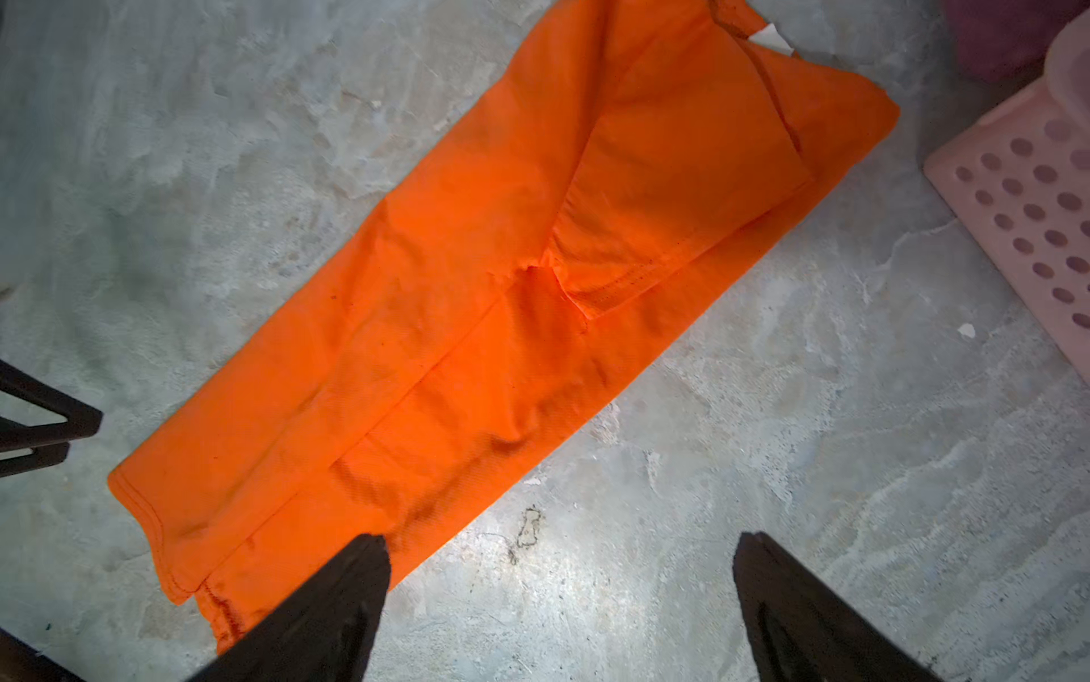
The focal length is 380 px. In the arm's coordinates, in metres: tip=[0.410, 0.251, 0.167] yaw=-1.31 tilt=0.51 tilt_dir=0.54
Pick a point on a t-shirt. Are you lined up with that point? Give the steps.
T-shirt: pixel (472, 324)
Where the gripper would land: (591, 425)
Error right in the image ≈ -0.080 m
Error up in the image ≈ 0.062 m
Image right, in the arm's axes = (cos(yaw), sin(yaw)) = (cos(-1.31), sin(-1.31)) = (0.258, -0.966)
Image up, in the arm's axes = (-sin(yaw), cos(yaw)) = (0.966, 0.258)
Move = error right · image right + error up · image up = -0.080 · (0.258, -0.966) + 0.062 · (0.966, 0.258) = (0.039, 0.093) m
New position = tip + move = (0.410, 0.251) + (0.039, 0.093) = (0.449, 0.344) m
Length of the move = √(0.039² + 0.093²) = 0.101 m
Lined up (within 0.02 m)? 0.101 ≥ 0.02, so no
